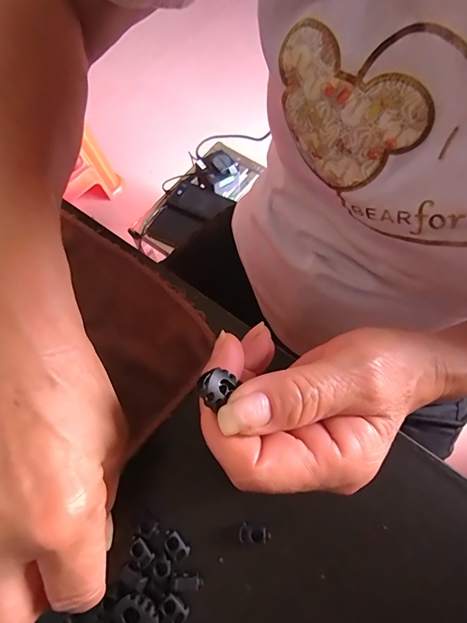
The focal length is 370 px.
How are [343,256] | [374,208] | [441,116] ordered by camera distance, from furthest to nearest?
[343,256], [374,208], [441,116]

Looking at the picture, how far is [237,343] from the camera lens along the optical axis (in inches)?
6.96

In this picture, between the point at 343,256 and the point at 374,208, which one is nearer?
the point at 374,208

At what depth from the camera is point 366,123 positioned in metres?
0.222

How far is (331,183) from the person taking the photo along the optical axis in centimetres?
25.7

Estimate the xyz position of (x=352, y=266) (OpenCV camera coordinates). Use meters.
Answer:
(0.099, -0.038, 0.311)

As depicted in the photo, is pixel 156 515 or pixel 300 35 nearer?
pixel 156 515

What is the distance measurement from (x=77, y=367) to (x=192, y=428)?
0.088m

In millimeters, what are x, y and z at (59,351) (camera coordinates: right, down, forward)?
(-70, 16, 151)

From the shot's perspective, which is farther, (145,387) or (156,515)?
(145,387)

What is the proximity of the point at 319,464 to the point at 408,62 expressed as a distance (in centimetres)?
21.1

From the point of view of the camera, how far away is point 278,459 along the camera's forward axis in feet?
0.467

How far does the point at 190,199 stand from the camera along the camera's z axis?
805mm

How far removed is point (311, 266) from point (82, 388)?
0.232 meters

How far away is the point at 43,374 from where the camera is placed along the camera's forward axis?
0.470 ft

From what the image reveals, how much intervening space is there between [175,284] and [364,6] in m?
0.188

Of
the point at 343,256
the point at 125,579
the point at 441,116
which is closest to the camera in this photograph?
the point at 125,579

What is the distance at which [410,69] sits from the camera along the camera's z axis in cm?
20.3

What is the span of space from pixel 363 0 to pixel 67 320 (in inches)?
8.68

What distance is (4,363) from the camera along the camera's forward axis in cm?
14.1

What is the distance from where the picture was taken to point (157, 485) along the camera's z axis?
0.202m

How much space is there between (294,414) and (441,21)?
0.209m

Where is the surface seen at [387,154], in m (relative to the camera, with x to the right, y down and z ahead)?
(0.093, -0.095, 0.226)
